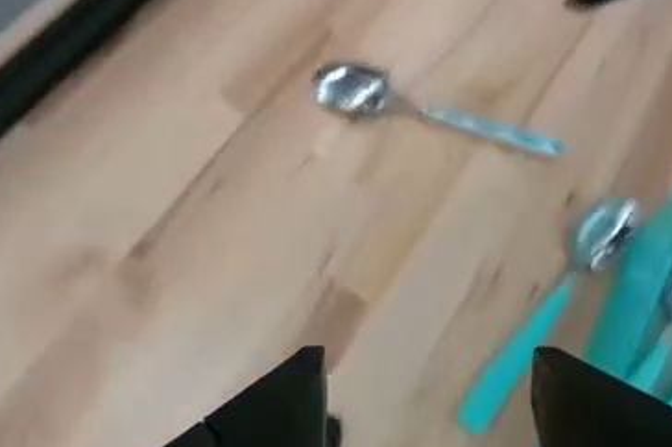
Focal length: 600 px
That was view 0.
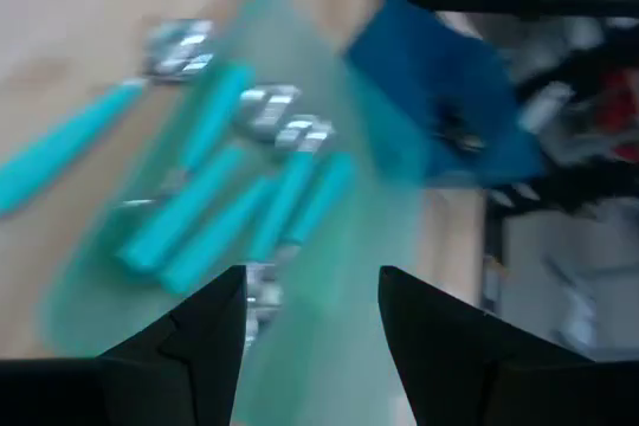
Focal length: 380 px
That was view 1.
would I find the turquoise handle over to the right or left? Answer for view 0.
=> right
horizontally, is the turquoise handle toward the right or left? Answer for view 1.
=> left
